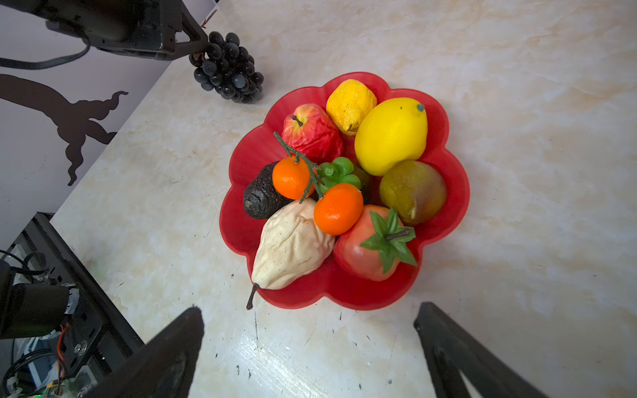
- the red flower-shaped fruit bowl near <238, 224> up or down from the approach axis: Down
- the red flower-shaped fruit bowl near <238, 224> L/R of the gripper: Left
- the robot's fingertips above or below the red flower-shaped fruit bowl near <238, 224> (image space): Below
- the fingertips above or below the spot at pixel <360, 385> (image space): Above
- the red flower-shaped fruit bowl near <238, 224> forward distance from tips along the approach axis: 15.0 centimeters
